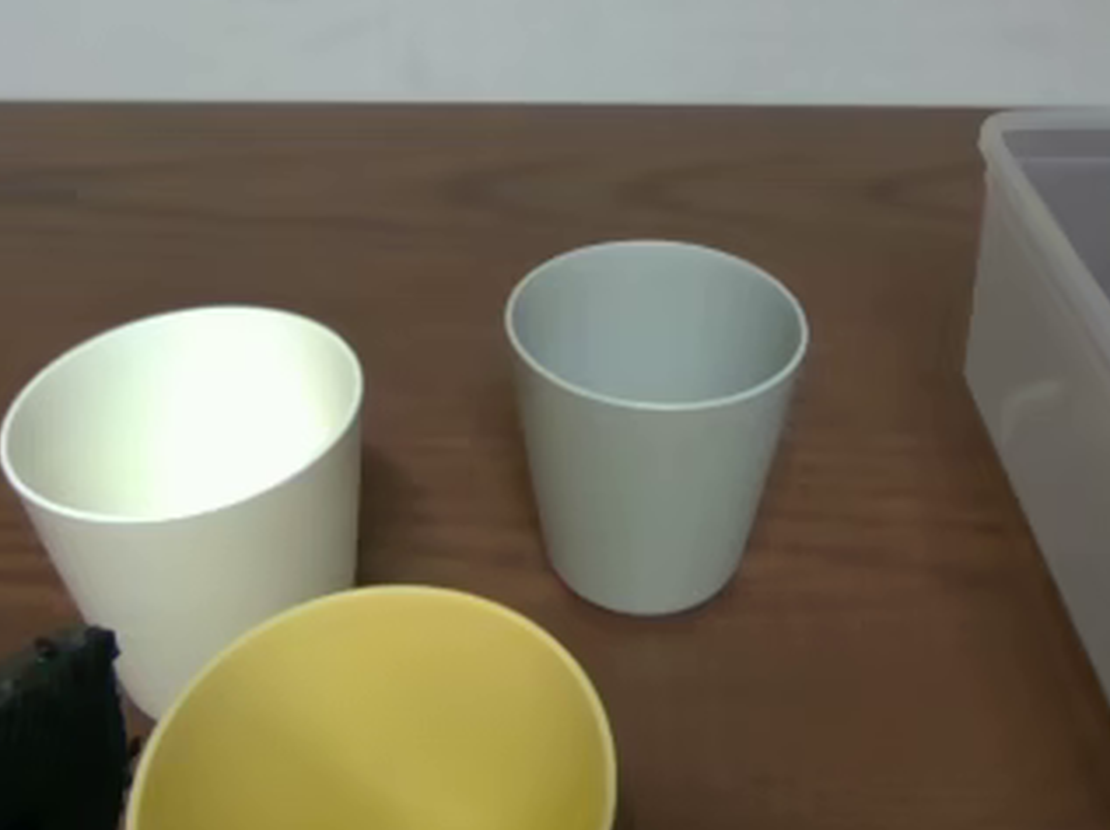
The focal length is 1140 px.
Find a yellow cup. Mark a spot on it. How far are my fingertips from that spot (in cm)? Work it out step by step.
Where the fingertips would meet: pixel (634, 678), depth: about 9.5 cm
Yellow cup: pixel (376, 765), depth: about 22.6 cm
Forward = object depth - fingertip depth = 22.6 - 9.5 = 13.1 cm
Right of the fingertips: about -5.3 cm
Down from the fingertips: about 6.4 cm
Straight-line distance = sqrt(forward^2 + right^2 + down^2) = sqrt(13.1^2 + (-5.3)^2 + 6.4^2) = 15.5 cm
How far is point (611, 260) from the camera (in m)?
0.319
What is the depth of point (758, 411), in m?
0.271
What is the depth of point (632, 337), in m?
0.330
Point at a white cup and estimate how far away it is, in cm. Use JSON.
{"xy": [183, 432], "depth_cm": 29.3}
